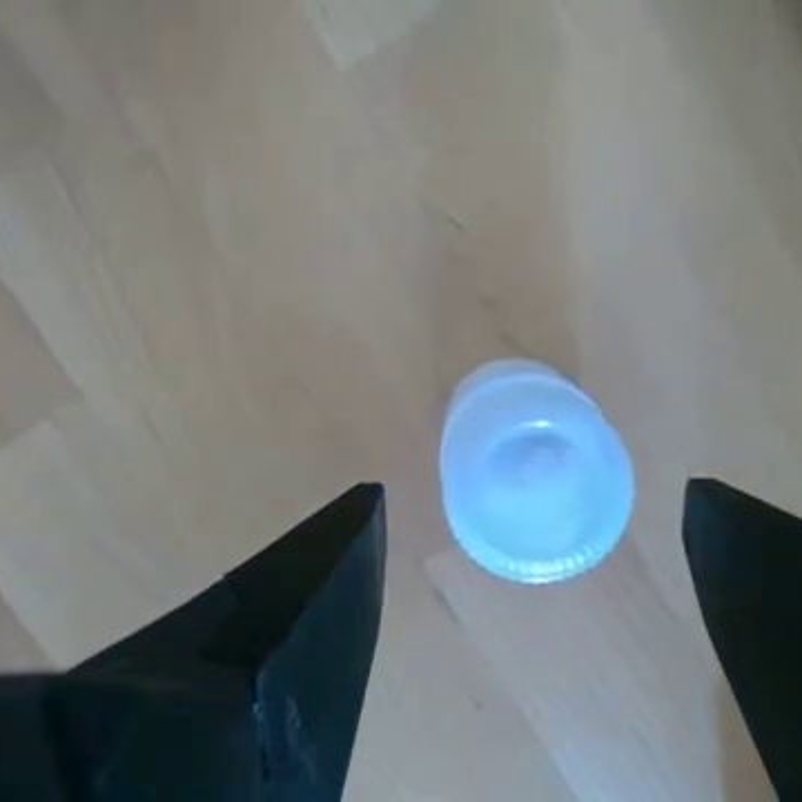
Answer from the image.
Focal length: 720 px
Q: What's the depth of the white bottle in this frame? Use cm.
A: 11.8
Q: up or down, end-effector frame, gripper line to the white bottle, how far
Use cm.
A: 0.7 down
